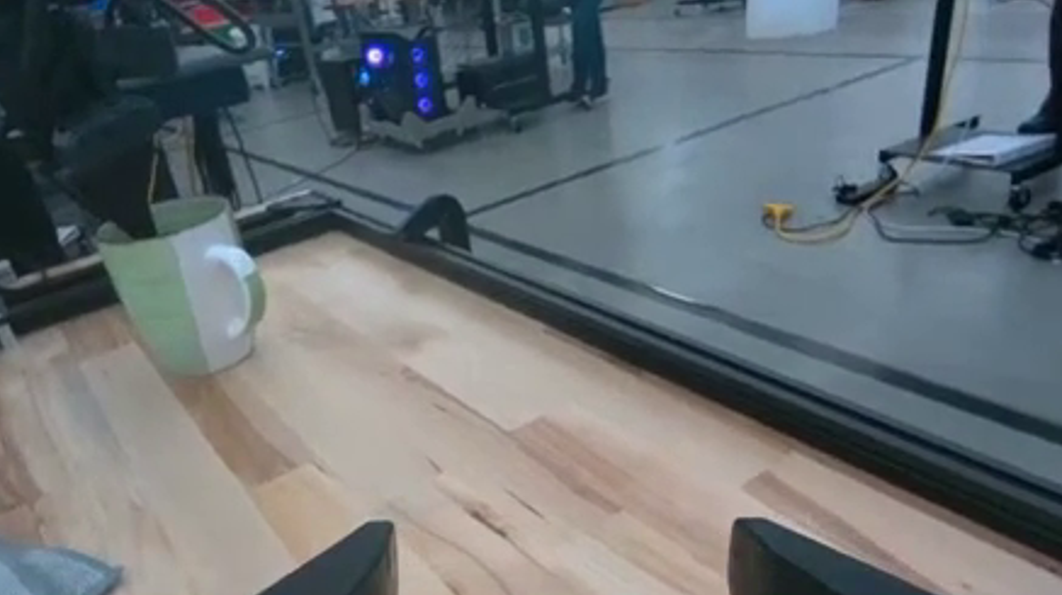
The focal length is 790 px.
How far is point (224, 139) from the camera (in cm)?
138.4
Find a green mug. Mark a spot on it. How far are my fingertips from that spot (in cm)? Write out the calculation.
Where the fingertips would meet: pixel (565, 545), depth: about 10.9 cm
Green mug: pixel (181, 273), depth: about 49.5 cm
Forward = object depth - fingertip depth = 49.5 - 10.9 = 38.6 cm
Right of the fingertips: about -20.4 cm
Down from the fingertips: about -10.6 cm
Total distance = sqrt(forward^2 + right^2 + down^2) = sqrt(38.6^2 + (-20.4)^2 + (-10.6)^2) = 44.9 cm
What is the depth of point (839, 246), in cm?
273.2
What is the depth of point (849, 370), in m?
2.039
